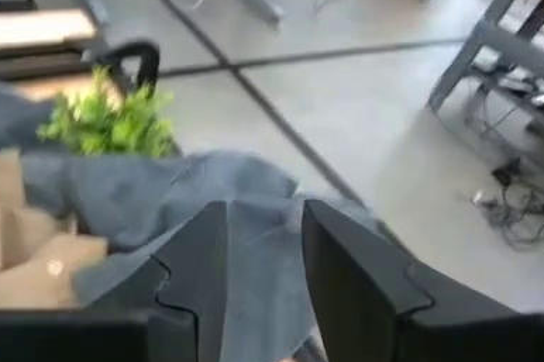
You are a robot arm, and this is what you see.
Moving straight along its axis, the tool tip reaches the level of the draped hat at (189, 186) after 20.6 cm.
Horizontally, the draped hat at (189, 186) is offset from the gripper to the left.
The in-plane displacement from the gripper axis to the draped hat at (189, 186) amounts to 3.2 cm to the left and 9.4 cm down.
